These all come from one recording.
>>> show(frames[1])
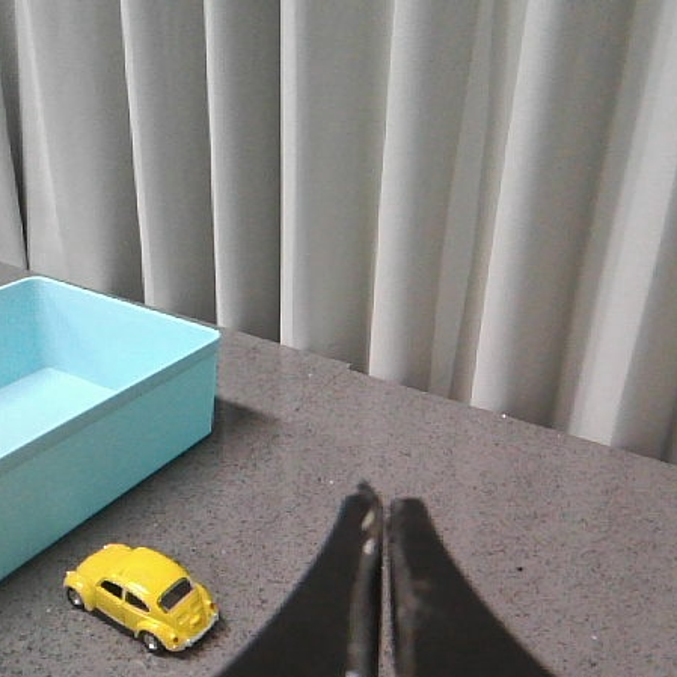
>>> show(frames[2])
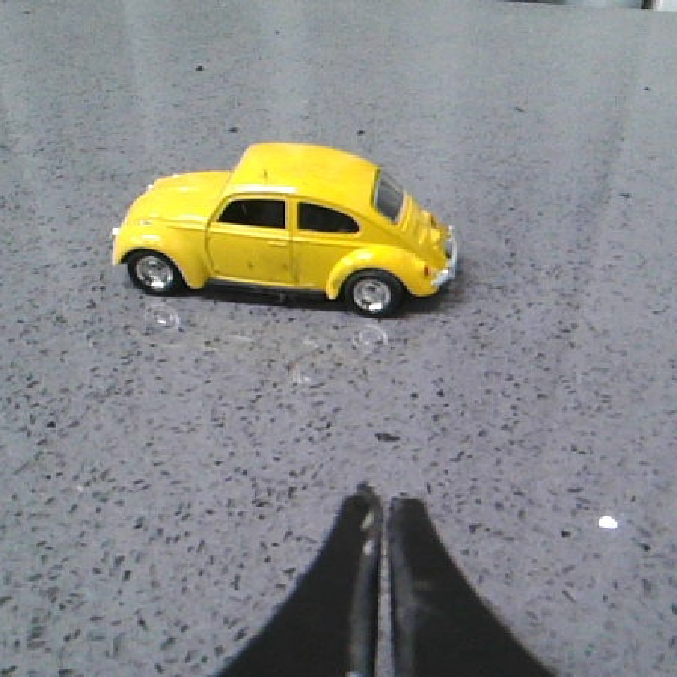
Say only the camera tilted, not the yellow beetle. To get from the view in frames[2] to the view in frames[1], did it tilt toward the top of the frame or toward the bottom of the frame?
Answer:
Toward the top of the frame
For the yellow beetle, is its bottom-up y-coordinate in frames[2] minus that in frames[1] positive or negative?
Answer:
Positive
